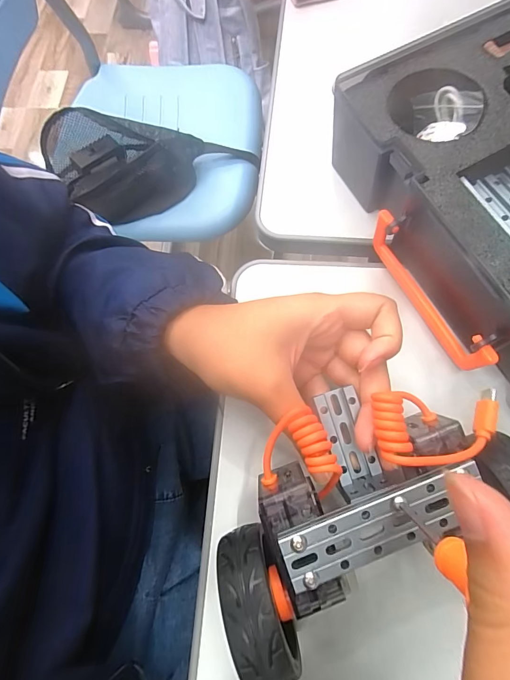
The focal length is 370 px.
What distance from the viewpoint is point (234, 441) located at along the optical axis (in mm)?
246

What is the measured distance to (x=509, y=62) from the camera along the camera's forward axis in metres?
0.226

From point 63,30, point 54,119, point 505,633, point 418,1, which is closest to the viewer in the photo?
point 505,633

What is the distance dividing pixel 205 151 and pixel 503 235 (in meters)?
0.552

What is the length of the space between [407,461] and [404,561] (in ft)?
0.317

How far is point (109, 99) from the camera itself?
0.736 meters

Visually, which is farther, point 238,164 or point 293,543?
point 238,164

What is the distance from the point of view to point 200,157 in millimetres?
629

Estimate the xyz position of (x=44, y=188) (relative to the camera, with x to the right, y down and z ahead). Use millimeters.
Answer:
(-159, -119, 295)

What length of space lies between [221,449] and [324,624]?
0.371 feet

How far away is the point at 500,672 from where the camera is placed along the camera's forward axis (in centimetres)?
6.9

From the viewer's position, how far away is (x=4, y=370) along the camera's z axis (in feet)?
0.689

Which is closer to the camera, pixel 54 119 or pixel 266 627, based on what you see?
pixel 266 627

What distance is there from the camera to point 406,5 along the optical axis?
0.369 m

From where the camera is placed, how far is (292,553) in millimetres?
162

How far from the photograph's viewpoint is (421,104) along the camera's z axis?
0.254 meters

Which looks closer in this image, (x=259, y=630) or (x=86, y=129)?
(x=259, y=630)

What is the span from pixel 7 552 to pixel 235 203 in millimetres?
568

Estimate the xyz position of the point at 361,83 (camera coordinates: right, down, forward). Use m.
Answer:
(0.076, -0.180, 0.241)

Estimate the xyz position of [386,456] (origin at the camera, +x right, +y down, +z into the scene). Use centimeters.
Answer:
(6.1, 5.3, 16.5)

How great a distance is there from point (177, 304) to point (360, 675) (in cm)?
22.6

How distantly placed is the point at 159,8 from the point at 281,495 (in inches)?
43.90

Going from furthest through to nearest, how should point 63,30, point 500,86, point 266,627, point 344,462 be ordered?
point 63,30 > point 500,86 > point 344,462 > point 266,627
